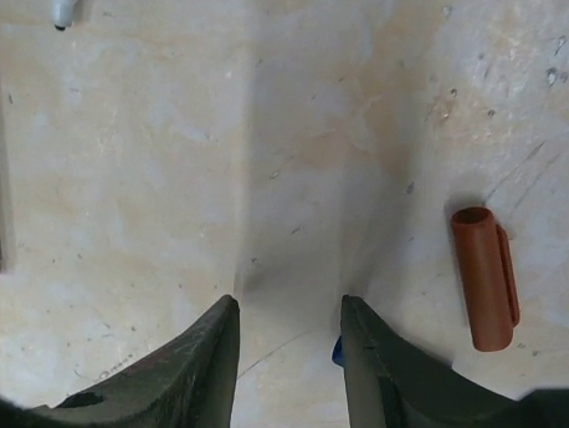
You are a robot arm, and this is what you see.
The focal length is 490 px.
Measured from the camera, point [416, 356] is 0.09 m away.
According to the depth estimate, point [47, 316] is 0.17 m from the camera.
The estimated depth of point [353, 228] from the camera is 0.14 m.
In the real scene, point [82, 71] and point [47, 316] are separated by 0.09 m, point to point.
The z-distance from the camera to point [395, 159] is 0.13 m.
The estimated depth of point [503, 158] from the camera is 0.12 m.
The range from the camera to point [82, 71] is 0.13 m.
